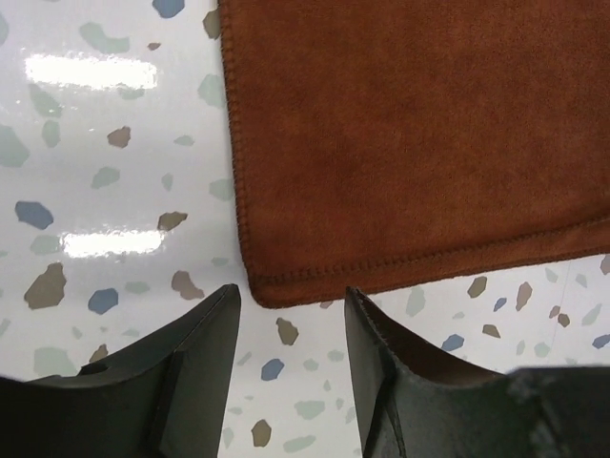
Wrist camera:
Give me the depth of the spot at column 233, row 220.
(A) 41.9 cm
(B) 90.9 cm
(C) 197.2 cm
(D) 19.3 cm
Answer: (D) 19.3 cm
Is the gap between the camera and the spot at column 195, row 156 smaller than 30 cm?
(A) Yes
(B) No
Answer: (A) Yes
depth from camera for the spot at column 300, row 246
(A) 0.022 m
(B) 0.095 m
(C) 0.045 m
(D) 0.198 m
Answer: (D) 0.198 m
